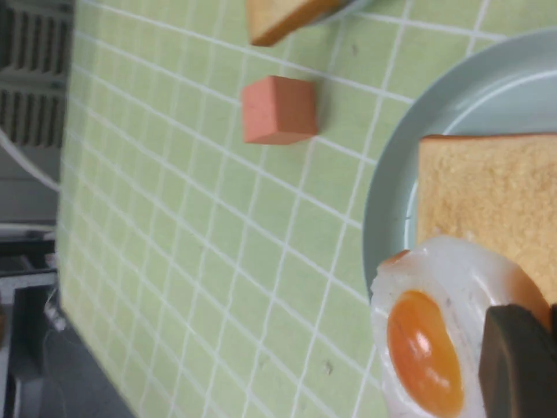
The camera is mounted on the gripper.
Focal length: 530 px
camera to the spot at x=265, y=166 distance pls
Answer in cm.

It's 39.3 centimeters away.

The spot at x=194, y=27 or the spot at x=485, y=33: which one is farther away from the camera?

The spot at x=194, y=27.

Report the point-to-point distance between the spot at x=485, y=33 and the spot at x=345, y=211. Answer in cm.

It's about 12.9 centimeters.

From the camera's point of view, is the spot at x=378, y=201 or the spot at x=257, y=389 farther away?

The spot at x=257, y=389, it's more distant.

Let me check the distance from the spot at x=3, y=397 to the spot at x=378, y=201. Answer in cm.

It comes to 313.6 centimeters.

